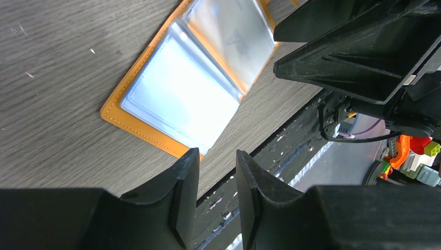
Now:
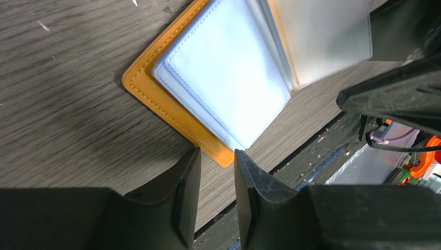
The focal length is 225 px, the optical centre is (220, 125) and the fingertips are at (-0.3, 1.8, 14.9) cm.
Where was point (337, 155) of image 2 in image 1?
[301, 151]
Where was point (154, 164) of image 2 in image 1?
[123, 166]
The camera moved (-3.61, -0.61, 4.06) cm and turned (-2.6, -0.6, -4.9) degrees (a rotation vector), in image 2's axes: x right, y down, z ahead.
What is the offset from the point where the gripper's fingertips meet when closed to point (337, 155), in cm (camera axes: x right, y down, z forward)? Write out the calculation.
In image 1: (301, 151)
Lens distortion: small
Corrected for the turn = (301, 151) rotated by (2.6, 0.6, 4.9) degrees = (301, 148)
Parallax in x = 301 - 337 = -36 px
Pixels from centre = 301 - 220 = 81 px
Depth = (focal length * move right - pixels from centre * move ahead) / parallax = (225 * (-3.61) - 81 * 4.06) / (-36) = (-812.25 - 328.86) / (-36) = -1141.11 / (-36) = 31.7 cm
Right of the camera = (x - centre x) * depth / focal length = (337 - 220) * 31.7 / 225 = 16.5 cm
Down from the camera = (y - centre y) * depth / focal length = (155 - 125) * 31.7 / 225 = 4.2 cm
From the fingertips = (right, down, depth) - fingertips = (16.5, 4.2, 31.7) - (-0.3, 1.8, 14.9) = (16.8, 2.4, 16.8) cm
Is that point where the fingertips would close? no
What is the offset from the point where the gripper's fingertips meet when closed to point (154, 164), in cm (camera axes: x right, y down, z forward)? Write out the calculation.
In image 1: (123, 166)
Lens distortion: small
Corrected for the turn = (123, 166) rotated by (2.6, 0.6, 4.9) degrees = (124, 147)
Parallax in x = 124 - 154 = -30 px
Pixels from centre = 124 - 220 = -96 px
Depth = (focal length * move right - pixels from centre * move ahead) / parallax = (225 * (-3.61) - (-96) * 4.06) / (-30) = (-812.25 - (-389.76)) / (-30) = -422.49 / (-30) = 14.1 cm
Right of the camera = (x - centre x) * depth / focal length = (154 - 220) * 14.1 / 225 = -4.1 cm
Down from the camera = (y - centre y) * depth / focal length = (164 - 125) * 14.1 / 225 = 2.4 cm
From the fingertips = (right, down, depth) - fingertips = (-4.1, 2.4, 14.1) - (-0.3, 1.8, 14.9) = (-3.8, 0.6, -0.8) cm
Is that point where the fingertips would close? maybe
